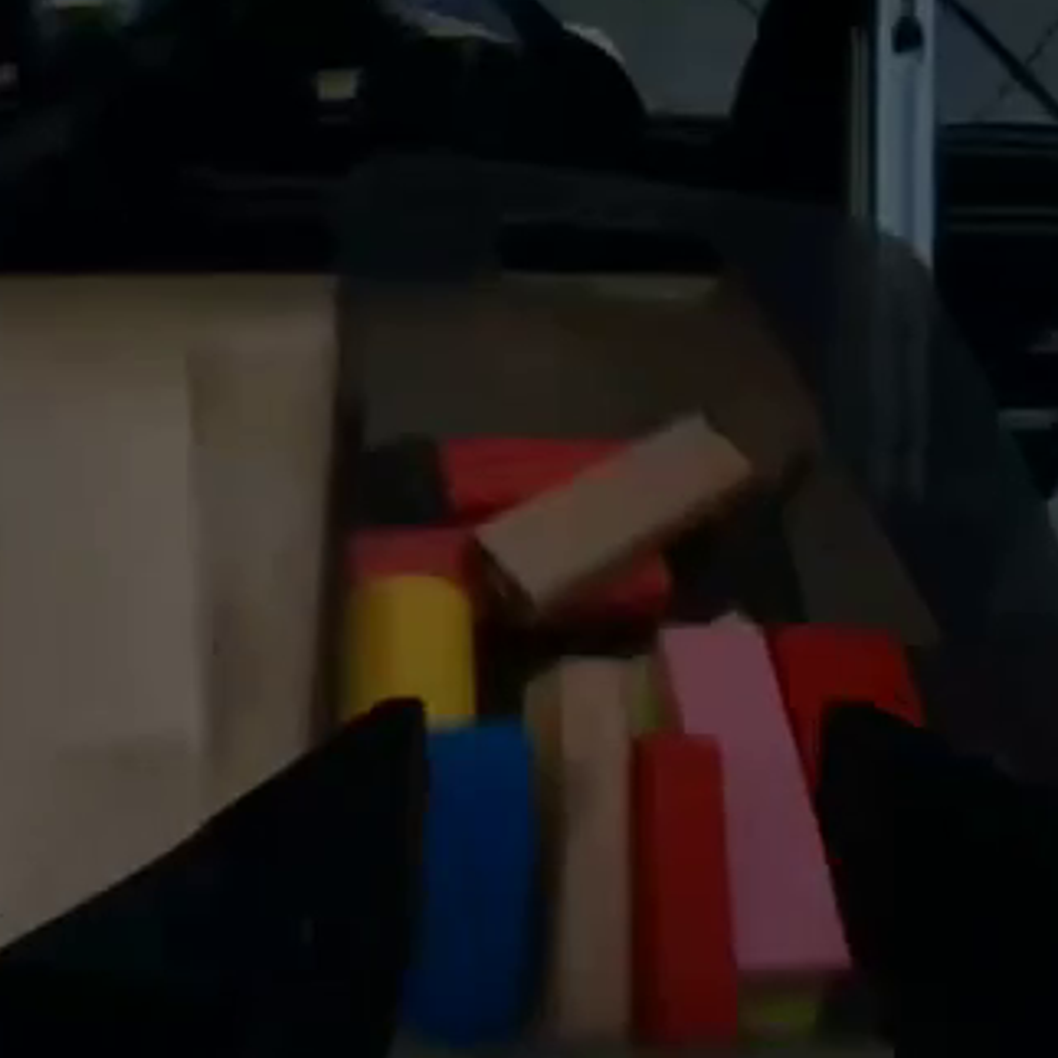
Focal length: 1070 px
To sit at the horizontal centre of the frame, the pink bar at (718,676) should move left.
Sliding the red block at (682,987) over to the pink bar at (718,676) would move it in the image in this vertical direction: up.
